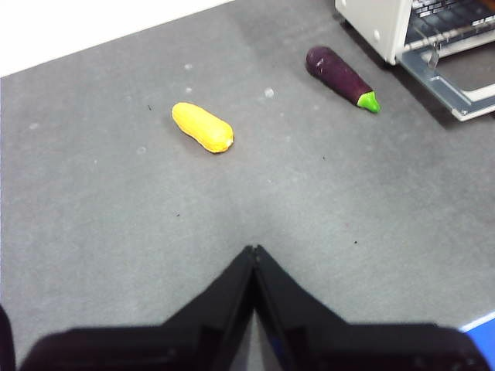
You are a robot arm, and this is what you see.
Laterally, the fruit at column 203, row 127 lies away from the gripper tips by 7.5 centimeters left.
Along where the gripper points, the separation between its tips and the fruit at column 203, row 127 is 40.7 centimeters.
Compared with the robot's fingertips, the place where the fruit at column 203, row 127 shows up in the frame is higher.
